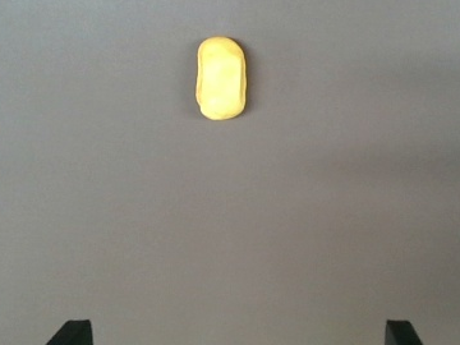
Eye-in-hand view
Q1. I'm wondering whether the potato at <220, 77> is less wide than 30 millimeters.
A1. No.

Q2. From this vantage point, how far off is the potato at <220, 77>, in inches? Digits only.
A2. 21.3

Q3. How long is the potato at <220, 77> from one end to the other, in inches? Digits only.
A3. 3.5

